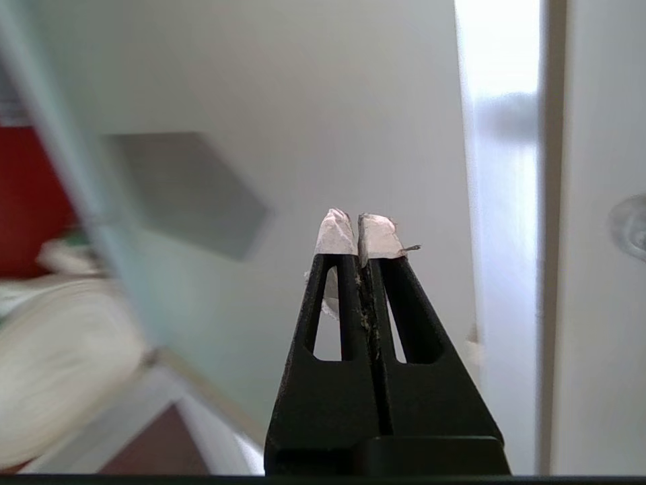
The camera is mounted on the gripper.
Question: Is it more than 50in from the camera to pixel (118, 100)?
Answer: No

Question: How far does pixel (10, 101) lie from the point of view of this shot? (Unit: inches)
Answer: 21.7

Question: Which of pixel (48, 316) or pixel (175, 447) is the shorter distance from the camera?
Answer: pixel (48, 316)

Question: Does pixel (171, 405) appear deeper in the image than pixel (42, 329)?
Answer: Yes

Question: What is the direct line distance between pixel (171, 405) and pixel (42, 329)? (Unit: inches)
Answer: 9.4

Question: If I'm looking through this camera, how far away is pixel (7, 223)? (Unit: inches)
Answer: 24.9

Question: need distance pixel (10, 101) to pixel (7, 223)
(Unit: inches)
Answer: 7.3

